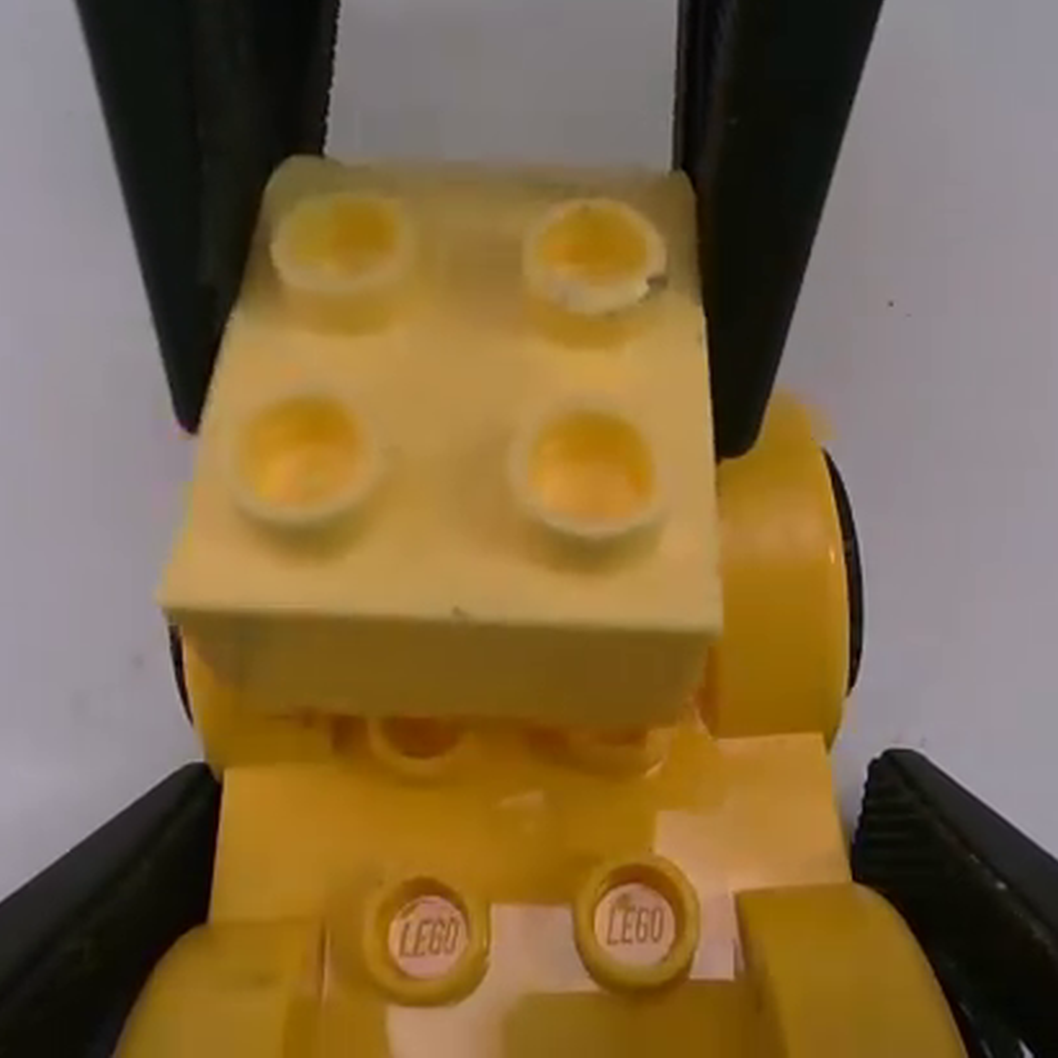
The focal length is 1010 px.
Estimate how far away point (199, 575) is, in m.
0.06
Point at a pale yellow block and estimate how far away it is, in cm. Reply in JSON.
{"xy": [446, 467], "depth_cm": 6.4}
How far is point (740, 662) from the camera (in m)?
0.08
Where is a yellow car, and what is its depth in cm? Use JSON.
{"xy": [781, 593], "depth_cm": 8.3}
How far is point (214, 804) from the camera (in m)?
0.09
